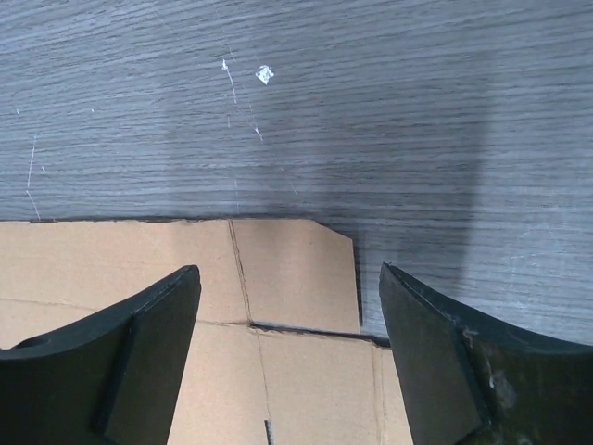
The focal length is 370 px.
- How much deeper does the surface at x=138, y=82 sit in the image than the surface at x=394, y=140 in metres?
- about 0.033 metres
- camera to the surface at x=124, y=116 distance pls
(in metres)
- about 0.182 metres
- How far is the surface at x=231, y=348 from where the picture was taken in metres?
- about 0.200 metres
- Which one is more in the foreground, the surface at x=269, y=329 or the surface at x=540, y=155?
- the surface at x=540, y=155
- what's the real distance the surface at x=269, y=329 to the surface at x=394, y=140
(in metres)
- about 0.111 metres
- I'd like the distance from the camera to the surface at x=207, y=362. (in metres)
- about 0.209 metres
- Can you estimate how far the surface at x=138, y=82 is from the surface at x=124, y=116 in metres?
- about 0.019 metres
